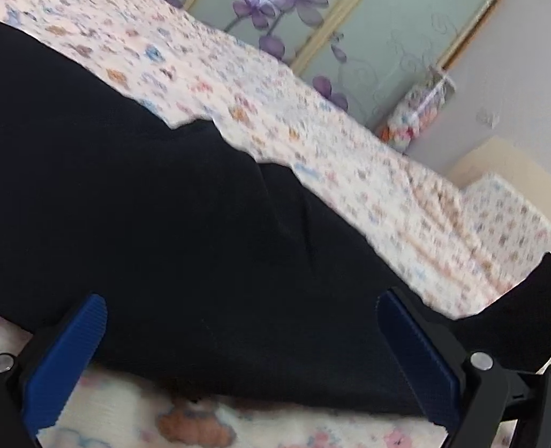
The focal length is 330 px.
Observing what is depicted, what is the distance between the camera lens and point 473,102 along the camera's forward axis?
172.8 cm

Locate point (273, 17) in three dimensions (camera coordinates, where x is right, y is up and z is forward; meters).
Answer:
(0.014, 1.309, 1.817)

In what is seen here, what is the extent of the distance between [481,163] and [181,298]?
5.579 feet

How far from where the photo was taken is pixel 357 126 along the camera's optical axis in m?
1.202

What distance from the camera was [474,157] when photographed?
4.827ft

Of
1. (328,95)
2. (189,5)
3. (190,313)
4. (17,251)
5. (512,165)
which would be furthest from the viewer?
(328,95)

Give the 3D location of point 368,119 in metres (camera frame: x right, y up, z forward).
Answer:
(0.689, 0.751, 2.262)

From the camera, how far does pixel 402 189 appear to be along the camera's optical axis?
1.056 metres

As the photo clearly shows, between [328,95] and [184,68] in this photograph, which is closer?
[184,68]

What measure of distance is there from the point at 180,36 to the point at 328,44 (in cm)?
156.3

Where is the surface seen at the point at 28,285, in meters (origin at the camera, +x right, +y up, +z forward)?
(-0.092, -0.025, 0.098)

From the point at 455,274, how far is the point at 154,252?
71.0 centimetres

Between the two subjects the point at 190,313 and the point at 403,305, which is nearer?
the point at 403,305

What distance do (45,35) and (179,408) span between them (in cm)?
41.9

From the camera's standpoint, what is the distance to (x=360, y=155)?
95.7 centimetres

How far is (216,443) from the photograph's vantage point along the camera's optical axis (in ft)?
0.387

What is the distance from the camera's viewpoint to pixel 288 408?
160mm

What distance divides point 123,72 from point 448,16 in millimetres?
2475

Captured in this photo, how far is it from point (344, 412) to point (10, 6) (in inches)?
22.00

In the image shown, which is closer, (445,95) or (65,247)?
(65,247)

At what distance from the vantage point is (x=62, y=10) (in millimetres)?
350

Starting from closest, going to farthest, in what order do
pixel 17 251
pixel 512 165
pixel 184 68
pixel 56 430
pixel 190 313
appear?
pixel 56 430 → pixel 17 251 → pixel 190 313 → pixel 184 68 → pixel 512 165

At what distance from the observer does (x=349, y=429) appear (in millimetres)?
171
